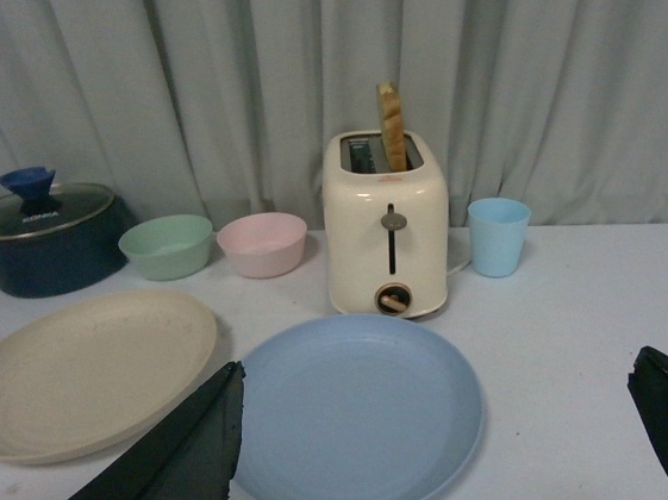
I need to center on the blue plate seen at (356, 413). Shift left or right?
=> Left
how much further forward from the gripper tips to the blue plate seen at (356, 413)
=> 21.6 centimetres
